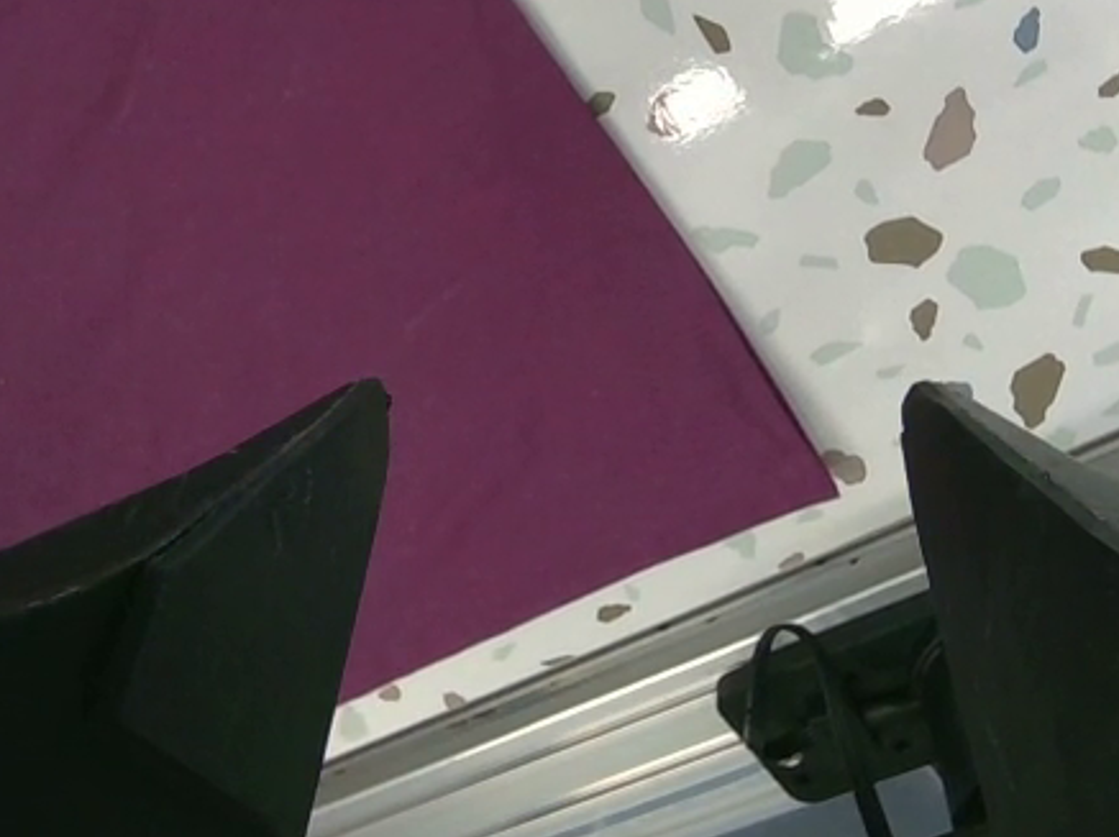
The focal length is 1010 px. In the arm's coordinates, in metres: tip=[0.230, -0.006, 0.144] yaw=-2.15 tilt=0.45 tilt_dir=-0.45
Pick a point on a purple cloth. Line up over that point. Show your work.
Purple cloth: pixel (198, 139)
Going straight down, the gripper lands at: (679, 138)
Gap right in the image ≈ -0.133 m
Gap up in the image ≈ -0.002 m
Image right, in the arm's axes = (cos(yaw), sin(yaw)) = (cos(-2.15), sin(-2.15)) = (-0.547, -0.837)
Image up, in the arm's axes = (-sin(yaw), cos(yaw)) = (0.837, -0.547)
Move = gap right * image right + gap up * image up = -0.133 * (-0.547, -0.837) + (-0.002) * (0.837, -0.547) = (0.071, 0.112) m
New position = tip + move = (0.230, -0.006) + (0.071, 0.112) = (0.301, 0.106) m
Distance to move = sqrt(0.071^2 + 0.112^2) = 0.133 m
Lined up before the move (within 0.02 m)? 0.133 >= 0.02, so no
